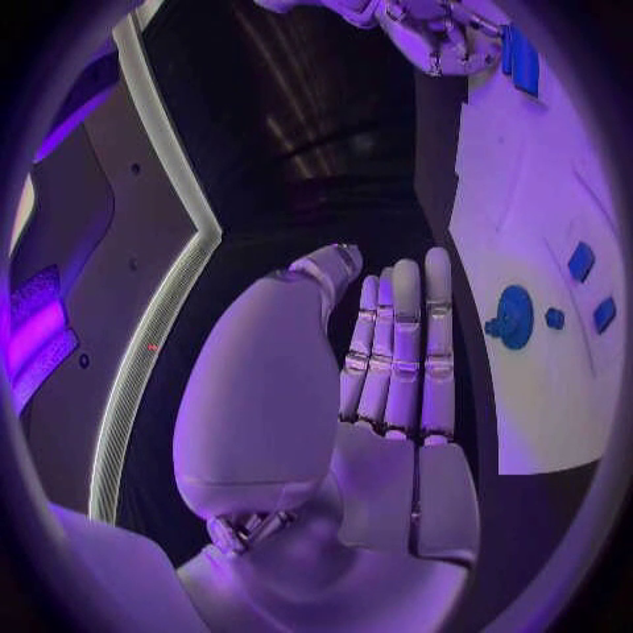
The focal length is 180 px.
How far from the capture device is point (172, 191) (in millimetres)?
1094

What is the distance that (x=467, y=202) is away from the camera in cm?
22.4

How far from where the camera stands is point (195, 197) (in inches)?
50.45

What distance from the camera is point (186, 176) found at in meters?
1.167

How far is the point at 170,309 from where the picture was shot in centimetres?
117.3

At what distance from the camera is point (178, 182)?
111.8 centimetres

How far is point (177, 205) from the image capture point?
1157 millimetres
